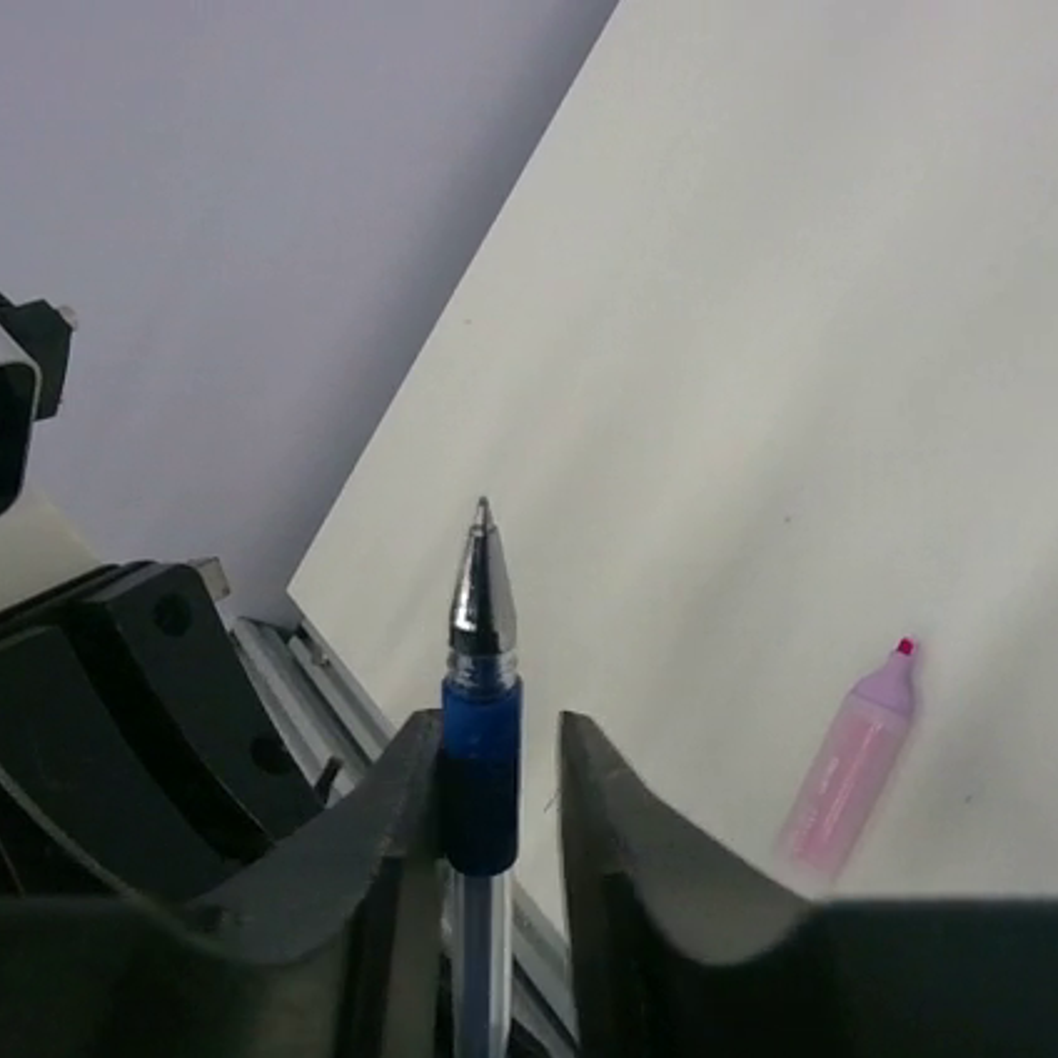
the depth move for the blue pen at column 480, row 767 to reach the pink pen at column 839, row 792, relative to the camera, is farther
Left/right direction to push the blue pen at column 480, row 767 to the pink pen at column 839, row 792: right.
